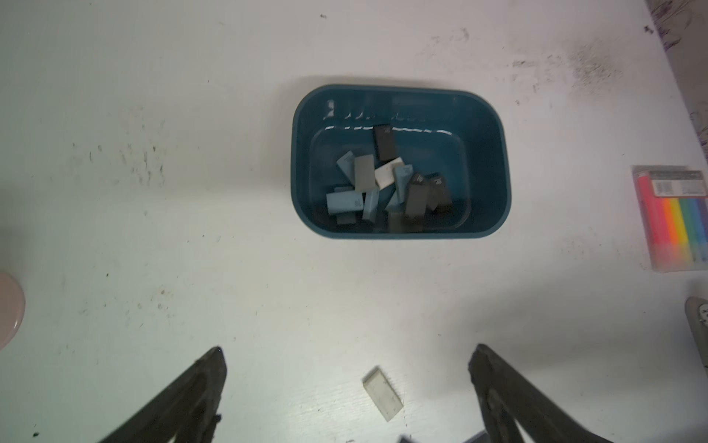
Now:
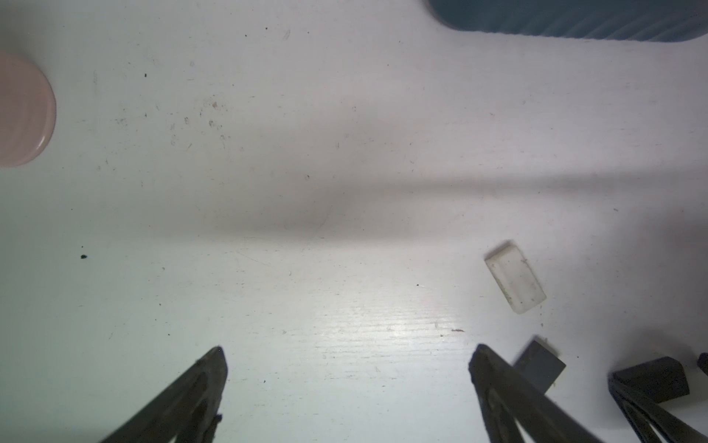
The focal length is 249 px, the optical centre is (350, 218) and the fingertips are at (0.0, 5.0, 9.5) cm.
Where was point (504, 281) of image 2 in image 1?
[374, 398]
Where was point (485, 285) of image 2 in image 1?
[364, 402]
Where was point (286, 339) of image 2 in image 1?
out of view
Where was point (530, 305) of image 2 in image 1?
[393, 414]
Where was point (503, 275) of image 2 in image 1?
[373, 394]
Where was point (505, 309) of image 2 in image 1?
[379, 418]
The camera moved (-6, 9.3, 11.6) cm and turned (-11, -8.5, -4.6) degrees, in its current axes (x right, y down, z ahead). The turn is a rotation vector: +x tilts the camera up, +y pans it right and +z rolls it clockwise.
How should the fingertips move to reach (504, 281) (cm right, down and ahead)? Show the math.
Match in image 1: (374, 398)
Lens distortion: small
Corrected for the turn = (374, 398) rotated by (11, 8.5, 4.6) degrees = (396, 339)
Shift in x = 396 − 504 = -108 px
Pixels from centre = 396 − 350 = 46 px
Depth = (focal length × move right − pixels from centre × move ahead) / shift = (249 × (-6) − 46 × 11.6) / (-108) = (-1494 − 533.6) / (-108) = -2027.6 / (-108) = 18.8 cm
Right of the camera ≈ 11.7 cm
Down from the camera ≈ 4.5 cm
From the fingertips = (right, down, depth) − fingertips = (11.7, 4.5, 18.8) − (0.0, 5.0, 9.5) = (11.7, -0.5, 9.3) cm
Would closing now pinch that exact spot? no
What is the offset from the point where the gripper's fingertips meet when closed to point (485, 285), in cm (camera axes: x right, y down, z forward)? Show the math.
Match in image 1: (364, 402)
Lens distortion: small
Corrected for the turn = (364, 402) rotated by (11, 8.5, 4.6) degrees = (386, 340)
Shift in x = 386 − 485 = -99 px
Pixels from centre = 386 − 350 = 36 px
Depth = (focal length × move right − pixels from centre × move ahead) / shift = (249 × (-6) − 36 × 11.6) / (-99) = (-1494 − 417.6) / (-99) = -1911.6 / (-99) = 19.3 cm
Right of the camera ≈ 10.5 cm
Down from the camera ≈ 4.9 cm
From the fingertips = (right, down, depth) − fingertips = (10.5, 4.9, 19.3) − (0.0, 5.0, 9.5) = (10.5, -0.1, 9.8) cm
Would closing now pinch that exact spot? no
